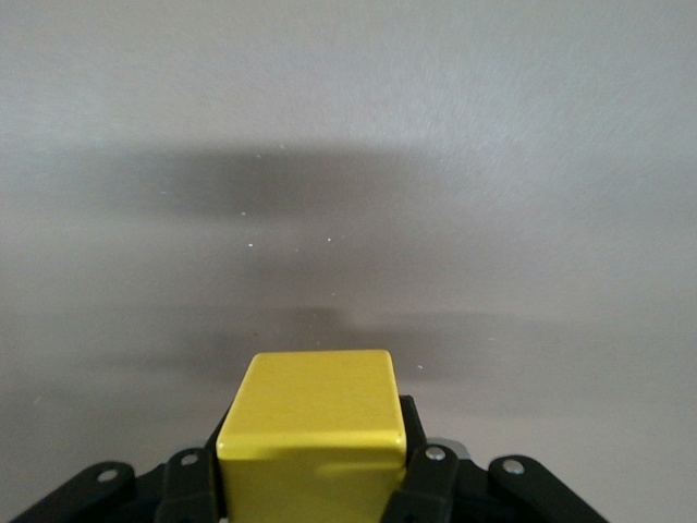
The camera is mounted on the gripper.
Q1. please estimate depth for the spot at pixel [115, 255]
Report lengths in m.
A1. The spot at pixel [115, 255] sits about 0.209 m away.

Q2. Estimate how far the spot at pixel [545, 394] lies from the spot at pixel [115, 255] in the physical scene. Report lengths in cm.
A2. Somewhere around 23.0 cm.

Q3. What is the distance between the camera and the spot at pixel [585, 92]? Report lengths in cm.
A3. Roughly 18.1 cm from the viewpoint.

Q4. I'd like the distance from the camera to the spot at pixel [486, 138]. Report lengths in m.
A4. I'd say 0.188 m.

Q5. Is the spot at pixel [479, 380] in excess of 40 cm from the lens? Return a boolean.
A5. false

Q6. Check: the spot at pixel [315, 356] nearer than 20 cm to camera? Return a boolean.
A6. true

